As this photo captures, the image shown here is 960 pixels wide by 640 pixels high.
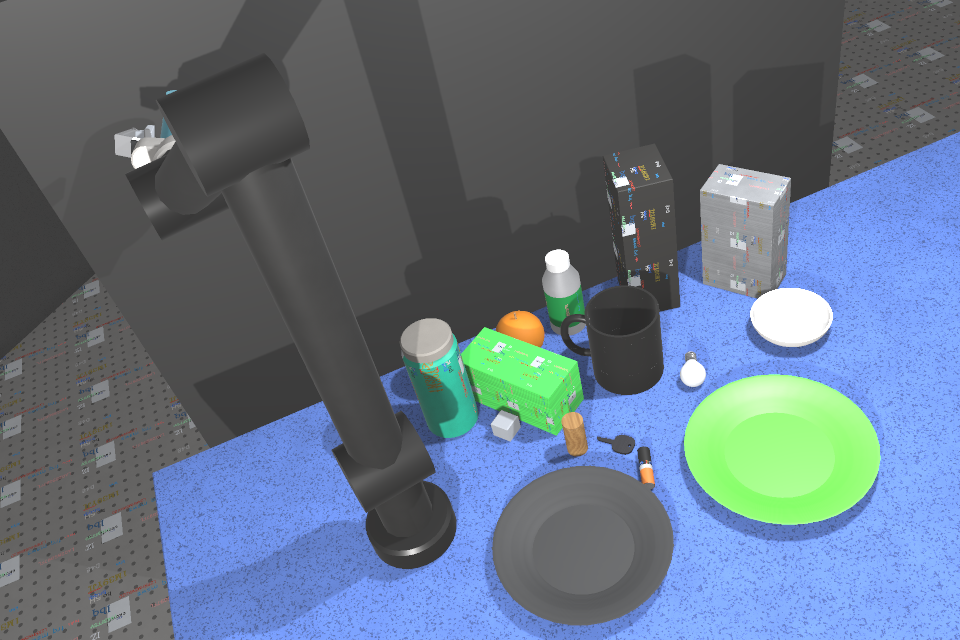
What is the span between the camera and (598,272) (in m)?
1.730

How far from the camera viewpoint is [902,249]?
118.5cm

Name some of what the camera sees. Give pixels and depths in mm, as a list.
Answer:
- box [522,379]: 1057 mm
- plate [782,449]: 998 mm

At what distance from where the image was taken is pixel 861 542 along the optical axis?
90.6 centimetres

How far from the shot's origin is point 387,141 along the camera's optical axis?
1391 mm

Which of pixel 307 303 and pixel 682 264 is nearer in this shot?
pixel 307 303

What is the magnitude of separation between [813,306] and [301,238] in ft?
2.311

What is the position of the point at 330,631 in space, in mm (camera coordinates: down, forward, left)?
(330, 952, 158)

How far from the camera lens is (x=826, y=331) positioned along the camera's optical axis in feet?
3.541

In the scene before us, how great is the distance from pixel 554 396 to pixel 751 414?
22.8 cm

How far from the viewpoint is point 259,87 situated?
0.614 metres

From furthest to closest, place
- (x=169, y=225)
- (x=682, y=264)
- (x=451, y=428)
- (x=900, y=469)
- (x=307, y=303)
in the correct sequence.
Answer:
(x=682, y=264), (x=451, y=428), (x=900, y=469), (x=169, y=225), (x=307, y=303)

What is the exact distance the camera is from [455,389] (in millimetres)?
1049

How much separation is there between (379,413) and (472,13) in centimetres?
71.5

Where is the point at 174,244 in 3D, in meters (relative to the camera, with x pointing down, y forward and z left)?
(-0.115, 1.365, 0.464)

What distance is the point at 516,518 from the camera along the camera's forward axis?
38.95 inches

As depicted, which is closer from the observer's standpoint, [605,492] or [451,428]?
[605,492]

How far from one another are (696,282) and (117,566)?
1705mm
